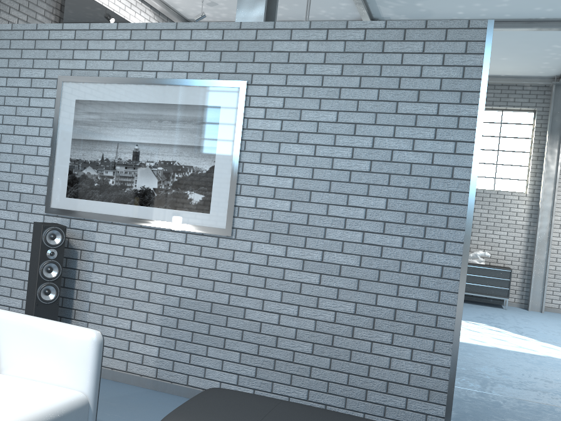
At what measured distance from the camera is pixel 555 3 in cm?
649

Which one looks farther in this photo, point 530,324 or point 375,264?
point 530,324

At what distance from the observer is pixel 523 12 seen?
6843 mm

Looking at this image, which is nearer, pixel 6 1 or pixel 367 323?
pixel 367 323

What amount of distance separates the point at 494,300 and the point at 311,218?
756 cm

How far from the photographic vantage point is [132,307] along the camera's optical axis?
3829mm

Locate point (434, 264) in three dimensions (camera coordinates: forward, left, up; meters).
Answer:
(3.22, -0.89, -0.31)

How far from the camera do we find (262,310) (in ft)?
11.6

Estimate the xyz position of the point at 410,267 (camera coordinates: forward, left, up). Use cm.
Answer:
(326, -76, -33)

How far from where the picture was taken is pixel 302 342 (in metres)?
3.45

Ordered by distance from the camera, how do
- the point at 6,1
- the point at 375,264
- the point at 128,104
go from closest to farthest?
the point at 375,264
the point at 128,104
the point at 6,1

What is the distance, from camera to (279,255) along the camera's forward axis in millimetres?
3509

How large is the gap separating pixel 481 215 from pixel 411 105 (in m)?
7.34

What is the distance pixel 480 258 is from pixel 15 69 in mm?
7979

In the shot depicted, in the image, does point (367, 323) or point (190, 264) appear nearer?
point (367, 323)

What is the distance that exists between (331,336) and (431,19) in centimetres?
546

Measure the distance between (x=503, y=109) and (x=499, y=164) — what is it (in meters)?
1.00

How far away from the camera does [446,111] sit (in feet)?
10.6

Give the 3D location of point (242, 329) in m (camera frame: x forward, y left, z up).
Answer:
(3.57, 0.24, -0.77)

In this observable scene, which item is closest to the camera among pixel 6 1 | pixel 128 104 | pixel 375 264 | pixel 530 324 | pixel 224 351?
pixel 375 264

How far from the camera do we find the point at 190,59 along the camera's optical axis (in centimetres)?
374

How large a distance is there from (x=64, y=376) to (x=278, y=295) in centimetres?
137

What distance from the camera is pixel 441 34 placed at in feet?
10.6
